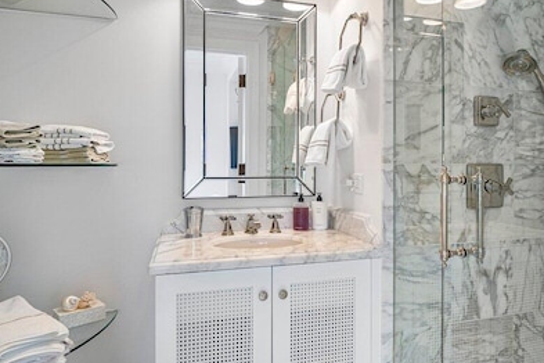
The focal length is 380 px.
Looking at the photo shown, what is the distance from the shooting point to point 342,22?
6.53 feet

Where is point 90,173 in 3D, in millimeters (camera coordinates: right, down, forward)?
(-857, -44, 1904)

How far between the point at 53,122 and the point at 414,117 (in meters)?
1.63

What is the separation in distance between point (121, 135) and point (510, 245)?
1824mm

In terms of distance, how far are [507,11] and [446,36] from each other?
0.29m

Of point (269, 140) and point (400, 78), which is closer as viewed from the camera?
point (400, 78)

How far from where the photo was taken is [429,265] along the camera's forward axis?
1.52 m

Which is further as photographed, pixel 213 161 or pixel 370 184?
pixel 213 161

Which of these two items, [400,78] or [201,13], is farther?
[201,13]

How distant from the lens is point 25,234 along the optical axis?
1.84 m

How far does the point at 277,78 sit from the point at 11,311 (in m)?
1.55

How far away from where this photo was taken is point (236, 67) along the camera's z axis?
2.05 meters

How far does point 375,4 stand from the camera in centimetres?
165

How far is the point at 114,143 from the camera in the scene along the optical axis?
191 centimetres

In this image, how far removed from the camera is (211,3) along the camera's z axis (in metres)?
1.99

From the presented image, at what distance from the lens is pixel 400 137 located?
5.28 feet

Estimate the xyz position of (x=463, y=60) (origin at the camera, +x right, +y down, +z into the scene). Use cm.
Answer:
(75, -48, 142)

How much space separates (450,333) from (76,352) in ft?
5.46

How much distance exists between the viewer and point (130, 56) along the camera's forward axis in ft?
6.30

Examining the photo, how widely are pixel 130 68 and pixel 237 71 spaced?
0.53 metres

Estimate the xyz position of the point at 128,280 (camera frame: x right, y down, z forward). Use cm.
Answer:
(-69, 47, 195)
